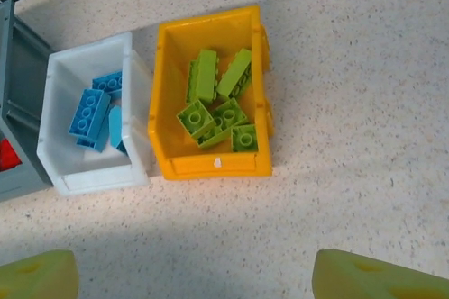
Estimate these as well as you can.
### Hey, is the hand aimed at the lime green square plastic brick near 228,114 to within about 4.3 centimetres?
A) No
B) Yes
A

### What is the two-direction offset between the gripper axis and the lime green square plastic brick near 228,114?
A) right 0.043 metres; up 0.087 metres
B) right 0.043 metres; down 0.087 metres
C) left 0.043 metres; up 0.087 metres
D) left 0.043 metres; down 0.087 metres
B

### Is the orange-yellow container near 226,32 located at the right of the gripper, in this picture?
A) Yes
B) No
A

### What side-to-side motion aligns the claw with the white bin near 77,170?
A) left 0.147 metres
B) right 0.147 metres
A

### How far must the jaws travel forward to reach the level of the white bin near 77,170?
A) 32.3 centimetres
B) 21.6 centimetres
A

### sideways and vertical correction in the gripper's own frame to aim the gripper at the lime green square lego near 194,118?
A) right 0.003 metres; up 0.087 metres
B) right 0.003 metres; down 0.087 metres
B

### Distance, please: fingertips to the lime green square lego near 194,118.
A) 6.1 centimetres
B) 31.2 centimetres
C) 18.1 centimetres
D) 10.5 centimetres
B

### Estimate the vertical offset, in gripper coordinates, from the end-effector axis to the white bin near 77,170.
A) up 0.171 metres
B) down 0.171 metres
B

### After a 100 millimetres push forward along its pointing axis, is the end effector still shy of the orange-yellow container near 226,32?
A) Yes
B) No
A

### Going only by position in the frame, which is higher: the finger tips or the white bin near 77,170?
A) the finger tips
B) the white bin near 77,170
B

